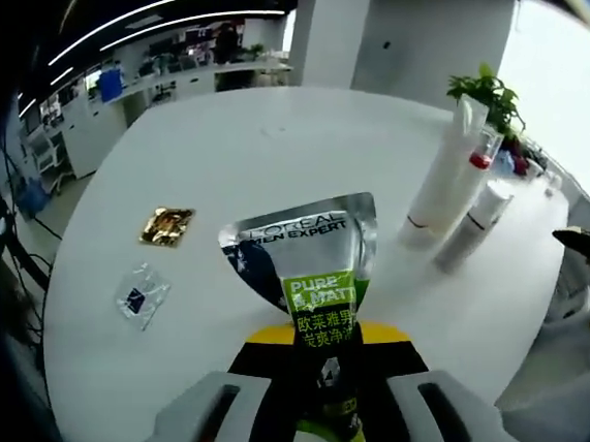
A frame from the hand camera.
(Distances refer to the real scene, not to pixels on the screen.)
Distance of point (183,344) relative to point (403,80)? 323.3 centimeters.
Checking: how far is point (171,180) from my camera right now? 32.2 centimeters.
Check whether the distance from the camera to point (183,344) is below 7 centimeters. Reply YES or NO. NO.
